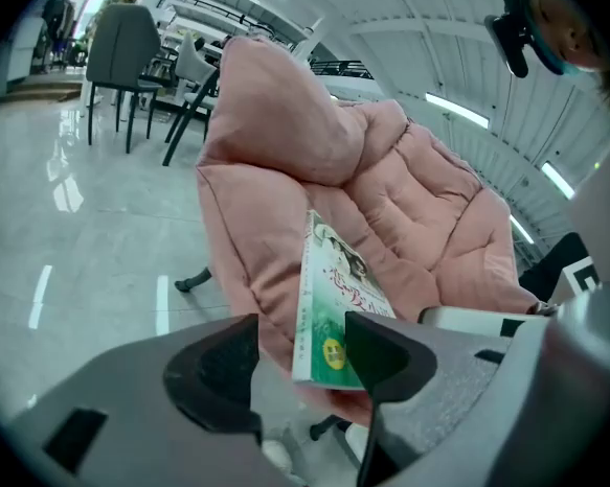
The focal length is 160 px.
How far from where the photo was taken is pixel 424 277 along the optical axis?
31.2 cm

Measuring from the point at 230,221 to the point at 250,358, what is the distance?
108 mm

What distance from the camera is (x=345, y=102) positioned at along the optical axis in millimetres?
332

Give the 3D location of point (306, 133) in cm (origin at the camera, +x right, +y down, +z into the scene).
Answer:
(0.2, -14.4, 17.9)

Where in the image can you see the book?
[333, 285]

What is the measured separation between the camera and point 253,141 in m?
0.144

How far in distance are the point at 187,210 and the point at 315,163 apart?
0.720 meters

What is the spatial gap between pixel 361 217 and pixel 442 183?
0.372 metres

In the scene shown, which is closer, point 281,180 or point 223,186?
point 223,186

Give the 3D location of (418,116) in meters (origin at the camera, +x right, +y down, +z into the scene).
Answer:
(2.862, -3.173, 2.779)

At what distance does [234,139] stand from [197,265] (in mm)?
552

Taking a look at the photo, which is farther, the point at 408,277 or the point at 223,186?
the point at 408,277

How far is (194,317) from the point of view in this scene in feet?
1.357

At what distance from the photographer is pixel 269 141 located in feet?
0.506

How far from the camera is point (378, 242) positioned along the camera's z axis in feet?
1.254

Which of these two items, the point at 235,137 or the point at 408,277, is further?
the point at 408,277

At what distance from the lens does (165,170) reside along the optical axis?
2.330ft

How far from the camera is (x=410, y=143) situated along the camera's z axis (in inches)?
17.73
